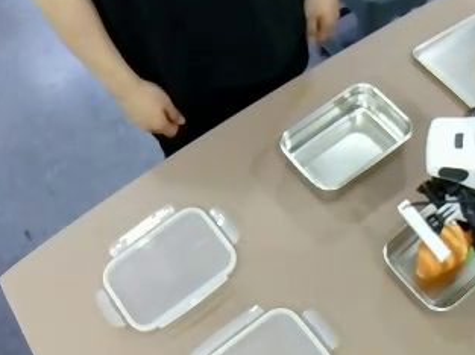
* **object width the tray at 361,128:** 4.6 inches
* **the lid at 175,258 width across:** 8.3 inches
* **the tray at 361,128 length estimate:** 7.1 inches
* **depth at the lid at 175,258:** 31.6 inches
